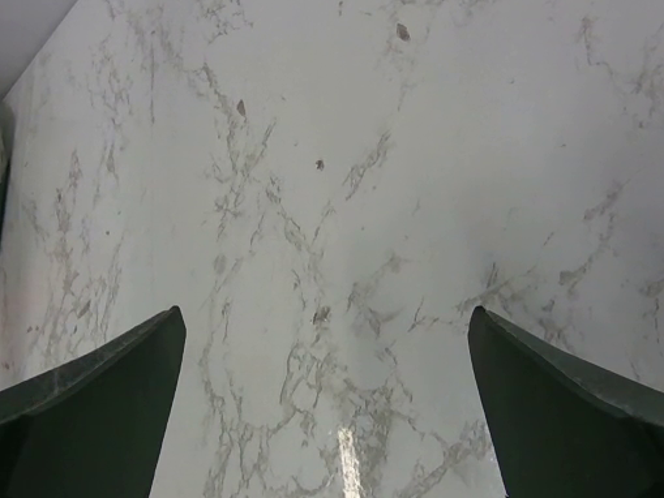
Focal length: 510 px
[request] Could you check which is nearer to the camera, point (428, 442) or point (656, 249)?
[reply] Point (656, 249).
[request] Give me the range from the camera to point (427, 90). No need to be exact.
[reply] Roughly 243 millimeters.
[request] Please tell me the depth of point (474, 147) as seen from the camera. No need to be exact.
[reply] Roughly 221 millimeters.
[request] Where along the depth axis is point (295, 215), counting from the camera? No need to be exact.
[reply] Roughly 287 millimeters.
